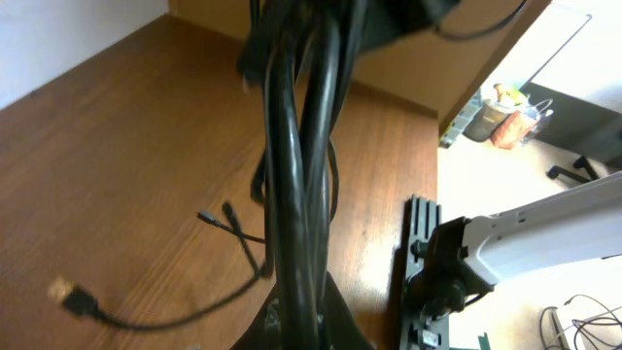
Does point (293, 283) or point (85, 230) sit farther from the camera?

Point (85, 230)

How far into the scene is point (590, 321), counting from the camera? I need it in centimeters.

141.8 centimetres

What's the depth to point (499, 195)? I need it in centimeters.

193.1 centimetres

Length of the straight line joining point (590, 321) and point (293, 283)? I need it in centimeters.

196.1 centimetres

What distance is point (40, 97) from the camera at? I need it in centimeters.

58.4 centimetres

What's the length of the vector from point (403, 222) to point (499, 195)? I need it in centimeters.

166.9 centimetres

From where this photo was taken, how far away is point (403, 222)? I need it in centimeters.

58.3 centimetres

